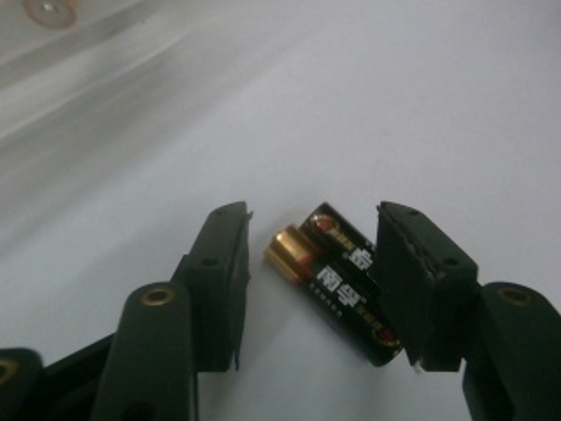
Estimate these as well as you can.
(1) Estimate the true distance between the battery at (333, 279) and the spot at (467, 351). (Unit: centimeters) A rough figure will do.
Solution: 5
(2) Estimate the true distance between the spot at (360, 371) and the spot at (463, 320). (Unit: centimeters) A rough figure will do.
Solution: 6
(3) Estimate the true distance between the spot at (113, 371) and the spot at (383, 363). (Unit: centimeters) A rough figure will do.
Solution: 8
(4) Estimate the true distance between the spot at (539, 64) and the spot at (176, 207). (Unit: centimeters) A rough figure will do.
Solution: 21
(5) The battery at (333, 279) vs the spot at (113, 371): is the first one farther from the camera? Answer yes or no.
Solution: Yes
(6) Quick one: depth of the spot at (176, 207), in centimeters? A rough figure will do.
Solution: 13
